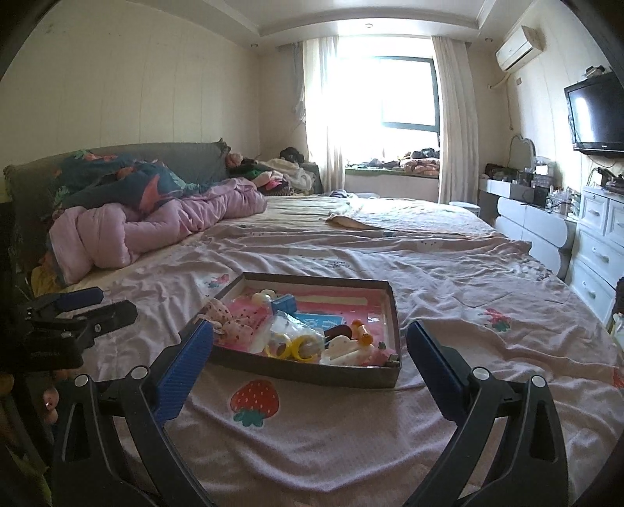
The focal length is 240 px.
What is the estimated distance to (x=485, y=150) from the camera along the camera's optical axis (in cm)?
212.4

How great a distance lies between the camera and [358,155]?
3150 millimetres

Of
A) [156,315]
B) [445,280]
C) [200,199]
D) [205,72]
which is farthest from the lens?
[205,72]

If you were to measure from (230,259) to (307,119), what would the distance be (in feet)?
8.75

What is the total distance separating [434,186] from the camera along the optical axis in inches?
100.69

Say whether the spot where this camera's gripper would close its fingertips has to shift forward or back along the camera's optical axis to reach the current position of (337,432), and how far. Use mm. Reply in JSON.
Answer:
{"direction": "forward", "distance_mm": 65}

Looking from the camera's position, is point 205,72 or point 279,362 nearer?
point 279,362

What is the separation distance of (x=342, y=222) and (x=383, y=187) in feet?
6.81

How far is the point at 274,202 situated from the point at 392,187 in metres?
1.72

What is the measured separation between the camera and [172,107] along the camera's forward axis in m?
1.66

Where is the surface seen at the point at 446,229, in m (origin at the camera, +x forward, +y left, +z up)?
(0.903, -0.586, 0.116)

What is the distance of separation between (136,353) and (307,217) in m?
1.04

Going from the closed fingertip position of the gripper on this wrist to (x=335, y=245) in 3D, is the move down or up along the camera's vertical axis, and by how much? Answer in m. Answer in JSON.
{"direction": "up", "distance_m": 0.072}

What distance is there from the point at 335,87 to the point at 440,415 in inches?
126.49

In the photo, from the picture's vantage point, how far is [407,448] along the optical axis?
0.16 m

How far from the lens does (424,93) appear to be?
257.6 cm

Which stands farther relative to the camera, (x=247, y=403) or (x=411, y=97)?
(x=411, y=97)

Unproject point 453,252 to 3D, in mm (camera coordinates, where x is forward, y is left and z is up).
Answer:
(635, -437, 13)

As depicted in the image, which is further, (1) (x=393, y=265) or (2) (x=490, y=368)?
(1) (x=393, y=265)

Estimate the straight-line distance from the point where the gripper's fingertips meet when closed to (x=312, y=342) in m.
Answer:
0.17

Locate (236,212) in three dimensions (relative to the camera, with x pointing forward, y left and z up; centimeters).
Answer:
(128.1, 41.0, 24.3)

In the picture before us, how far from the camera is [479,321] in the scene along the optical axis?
323 mm

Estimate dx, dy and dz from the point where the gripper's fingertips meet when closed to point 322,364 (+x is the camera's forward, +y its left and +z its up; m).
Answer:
(0.136, -0.014, -0.092)

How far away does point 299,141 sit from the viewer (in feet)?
9.48

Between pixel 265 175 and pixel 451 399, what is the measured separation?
230.8 cm

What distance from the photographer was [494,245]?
64.9 cm

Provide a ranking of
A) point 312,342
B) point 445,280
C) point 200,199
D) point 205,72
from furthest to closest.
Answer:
point 205,72 → point 200,199 → point 445,280 → point 312,342
